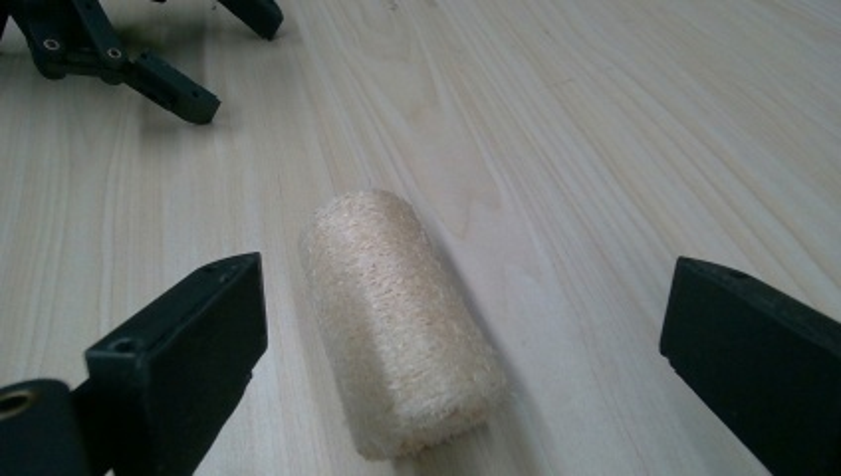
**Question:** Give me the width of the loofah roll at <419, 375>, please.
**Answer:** The width across the loofah roll at <419, 375> works out to 1.7 inches.

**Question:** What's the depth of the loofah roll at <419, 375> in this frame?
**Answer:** From the viewpoint of this photo, the loofah roll at <419, 375> is 4.4 inches away.

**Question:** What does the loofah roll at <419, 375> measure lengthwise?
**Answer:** At full length, the loofah roll at <419, 375> measures close to 3.3 inches.

